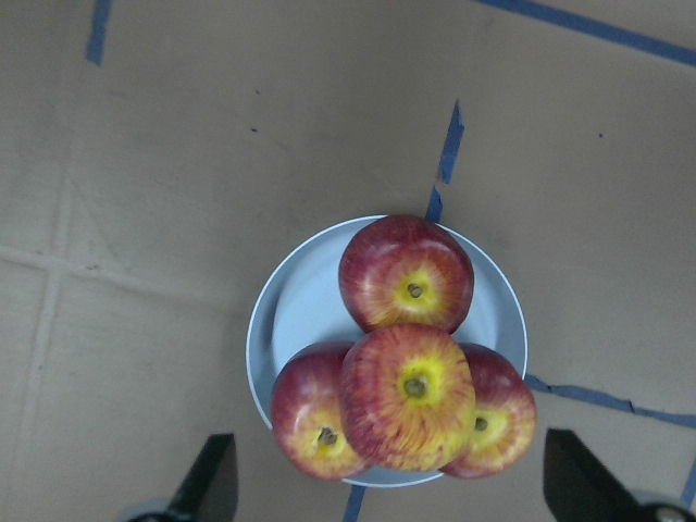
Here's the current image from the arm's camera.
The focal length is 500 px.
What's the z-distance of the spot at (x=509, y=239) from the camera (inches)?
13 in.

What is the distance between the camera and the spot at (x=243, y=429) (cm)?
35 cm.

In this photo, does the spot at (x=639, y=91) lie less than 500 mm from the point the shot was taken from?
Yep.

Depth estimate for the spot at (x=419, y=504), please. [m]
0.36 m.

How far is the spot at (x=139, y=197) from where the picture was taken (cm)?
33 cm.

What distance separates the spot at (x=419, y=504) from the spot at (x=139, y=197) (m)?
0.29 m.

